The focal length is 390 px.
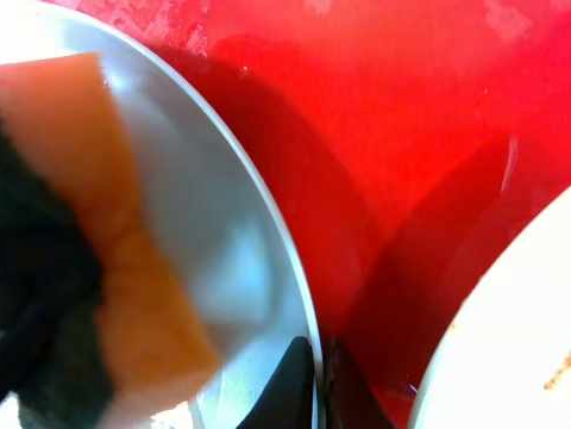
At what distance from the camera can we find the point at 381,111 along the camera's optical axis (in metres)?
0.089

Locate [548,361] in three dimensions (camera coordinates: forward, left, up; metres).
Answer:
(0.074, -0.054, -0.030)

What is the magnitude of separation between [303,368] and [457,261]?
42 millimetres

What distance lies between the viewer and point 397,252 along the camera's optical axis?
9.1 centimetres

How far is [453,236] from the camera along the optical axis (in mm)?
86

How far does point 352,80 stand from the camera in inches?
3.58

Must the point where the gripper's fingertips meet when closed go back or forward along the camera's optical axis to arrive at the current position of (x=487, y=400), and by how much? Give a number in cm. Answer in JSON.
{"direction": "back", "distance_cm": 2.1}

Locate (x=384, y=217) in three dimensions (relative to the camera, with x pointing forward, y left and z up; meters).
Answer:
(0.091, -0.024, -0.001)

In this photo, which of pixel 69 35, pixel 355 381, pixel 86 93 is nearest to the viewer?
pixel 355 381

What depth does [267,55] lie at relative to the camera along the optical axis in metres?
0.098

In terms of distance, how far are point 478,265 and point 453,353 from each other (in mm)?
23

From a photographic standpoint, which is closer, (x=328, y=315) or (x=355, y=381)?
(x=355, y=381)

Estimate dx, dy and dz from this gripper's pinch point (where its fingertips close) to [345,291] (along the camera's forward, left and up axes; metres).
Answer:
(0.002, -0.007, 0.015)

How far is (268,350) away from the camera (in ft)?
0.330

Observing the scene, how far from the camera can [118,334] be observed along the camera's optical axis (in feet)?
0.334

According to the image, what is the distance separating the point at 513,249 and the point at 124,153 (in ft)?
0.310

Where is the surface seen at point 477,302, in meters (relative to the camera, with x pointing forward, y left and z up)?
(0.071, -0.037, -0.017)

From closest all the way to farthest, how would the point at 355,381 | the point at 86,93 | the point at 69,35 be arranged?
the point at 355,381 < the point at 86,93 < the point at 69,35

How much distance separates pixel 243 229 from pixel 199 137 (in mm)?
26

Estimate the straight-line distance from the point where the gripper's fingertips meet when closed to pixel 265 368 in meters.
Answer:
0.016

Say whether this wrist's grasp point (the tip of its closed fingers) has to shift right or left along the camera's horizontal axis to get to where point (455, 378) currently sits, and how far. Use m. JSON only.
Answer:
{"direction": "right", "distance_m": 0.025}

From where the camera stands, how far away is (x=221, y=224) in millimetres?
100

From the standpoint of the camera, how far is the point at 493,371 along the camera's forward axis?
7.3 centimetres

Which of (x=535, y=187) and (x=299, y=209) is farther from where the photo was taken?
(x=299, y=209)

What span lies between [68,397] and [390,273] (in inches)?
3.40

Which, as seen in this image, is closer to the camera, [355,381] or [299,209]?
[355,381]
